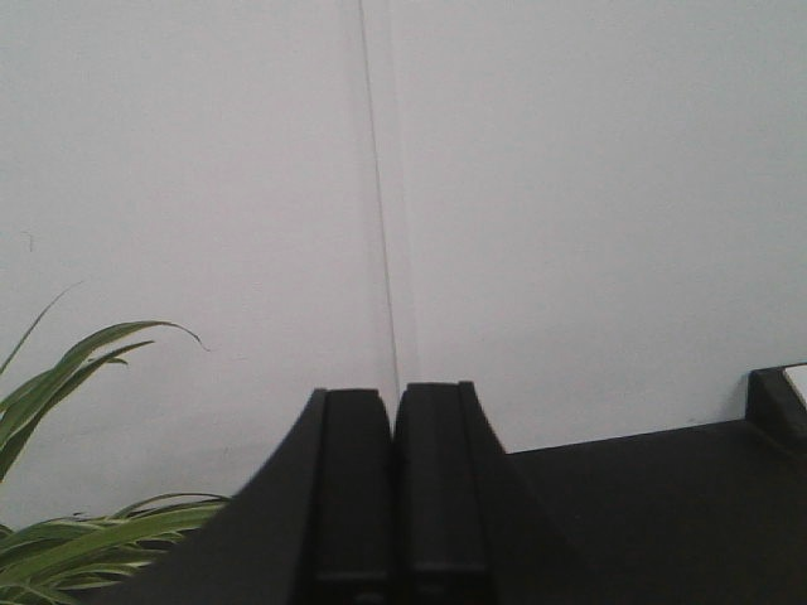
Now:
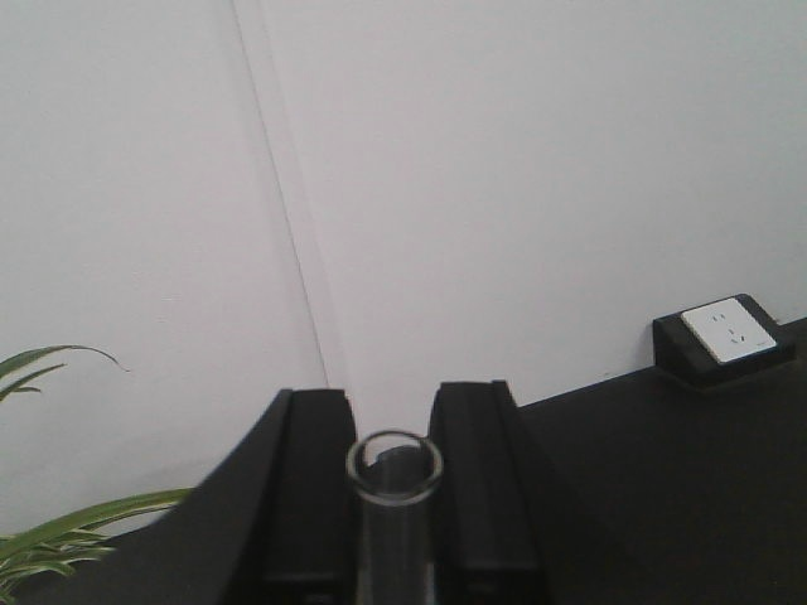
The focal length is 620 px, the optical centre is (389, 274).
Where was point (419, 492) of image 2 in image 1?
moved
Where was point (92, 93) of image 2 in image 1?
[210, 77]
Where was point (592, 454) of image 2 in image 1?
[669, 507]
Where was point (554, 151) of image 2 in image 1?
[669, 181]
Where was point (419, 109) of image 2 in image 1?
[532, 122]
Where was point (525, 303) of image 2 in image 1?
[614, 335]
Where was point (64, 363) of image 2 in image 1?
[153, 340]
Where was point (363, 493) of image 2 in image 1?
moved
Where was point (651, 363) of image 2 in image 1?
[741, 416]
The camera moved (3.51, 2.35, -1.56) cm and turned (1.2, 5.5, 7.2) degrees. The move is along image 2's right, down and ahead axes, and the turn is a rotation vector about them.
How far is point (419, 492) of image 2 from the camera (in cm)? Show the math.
In image 1: it moved, so can't triangulate
Estimated depth ≈ 9.1 cm
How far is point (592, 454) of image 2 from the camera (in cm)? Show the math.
In image 1: (669, 507)
Lens distortion: small
With the camera's turn undone = (669, 507) rotated by (-1.2, -5.5, -7.2) degrees = (628, 480)
Parallax in x = 628 - 592 = 36 px
Pixels from centre = 628 - 389 = 239 px
Depth = (focal length · move right - pixels from centre · move ahead) / parallax = (620 · 3.51 - 239 · (-1.56)) / 36 = (2176.2 - (-372.84)) / 36 = 2549.04 / 36 = 70.8 cm
